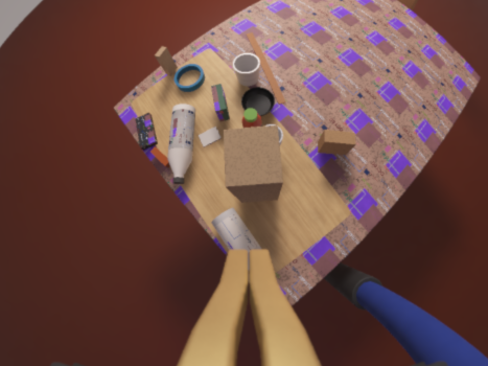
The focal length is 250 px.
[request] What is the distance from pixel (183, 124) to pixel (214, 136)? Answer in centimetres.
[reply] 9.2
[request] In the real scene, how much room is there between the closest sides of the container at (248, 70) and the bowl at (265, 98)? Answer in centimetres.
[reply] 2.4
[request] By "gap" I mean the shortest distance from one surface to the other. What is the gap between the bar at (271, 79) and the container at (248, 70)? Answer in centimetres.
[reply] 1.8
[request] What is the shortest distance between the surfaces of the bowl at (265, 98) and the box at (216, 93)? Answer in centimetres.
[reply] 4.0
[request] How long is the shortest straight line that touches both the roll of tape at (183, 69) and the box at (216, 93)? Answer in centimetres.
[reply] 6.6
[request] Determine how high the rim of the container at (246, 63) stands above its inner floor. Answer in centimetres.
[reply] 6.8
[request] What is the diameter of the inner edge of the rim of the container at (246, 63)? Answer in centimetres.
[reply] 6.6
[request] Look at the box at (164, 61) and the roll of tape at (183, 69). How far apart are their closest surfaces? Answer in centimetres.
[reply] 2.6
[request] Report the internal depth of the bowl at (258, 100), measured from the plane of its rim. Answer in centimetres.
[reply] 2.1
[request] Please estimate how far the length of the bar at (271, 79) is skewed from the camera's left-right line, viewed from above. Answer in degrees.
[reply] 72
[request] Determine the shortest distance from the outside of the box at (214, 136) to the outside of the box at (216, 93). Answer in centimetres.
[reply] 1.9
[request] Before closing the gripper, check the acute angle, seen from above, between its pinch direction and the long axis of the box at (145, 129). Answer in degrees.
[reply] 70
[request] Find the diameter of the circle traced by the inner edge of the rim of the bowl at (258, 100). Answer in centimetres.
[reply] 8.9
